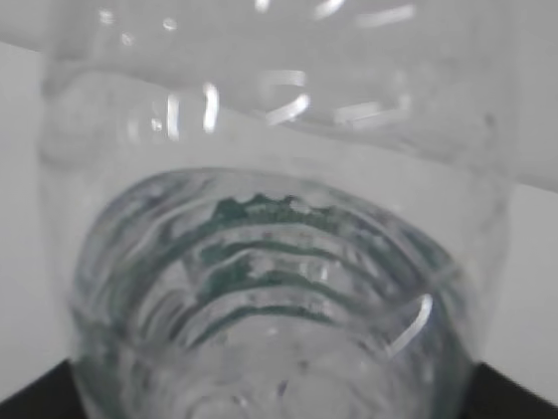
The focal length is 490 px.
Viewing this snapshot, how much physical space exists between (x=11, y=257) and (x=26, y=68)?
0.277m

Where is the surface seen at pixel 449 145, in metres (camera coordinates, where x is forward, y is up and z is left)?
(0.420, 0.054, -0.145)

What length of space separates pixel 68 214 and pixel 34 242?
0.091 ft

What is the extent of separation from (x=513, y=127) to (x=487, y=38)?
0.080 metres

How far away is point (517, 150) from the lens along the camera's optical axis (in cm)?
42.6

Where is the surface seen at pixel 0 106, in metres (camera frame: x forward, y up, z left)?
(0.406, 0.086, 0.233)

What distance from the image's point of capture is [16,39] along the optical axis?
0.514 m

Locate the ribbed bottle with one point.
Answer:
(276, 282)

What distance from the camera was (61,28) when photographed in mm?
469

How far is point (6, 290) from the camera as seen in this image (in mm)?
255

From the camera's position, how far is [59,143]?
367 mm

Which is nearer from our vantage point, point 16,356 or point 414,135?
point 16,356

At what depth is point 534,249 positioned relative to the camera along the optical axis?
35.7 cm

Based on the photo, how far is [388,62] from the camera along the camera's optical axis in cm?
39.2

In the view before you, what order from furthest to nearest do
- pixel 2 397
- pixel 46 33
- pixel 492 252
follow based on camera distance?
pixel 46 33
pixel 492 252
pixel 2 397

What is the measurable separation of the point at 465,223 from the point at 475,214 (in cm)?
1.7

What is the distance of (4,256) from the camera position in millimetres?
273

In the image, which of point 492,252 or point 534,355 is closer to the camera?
point 534,355
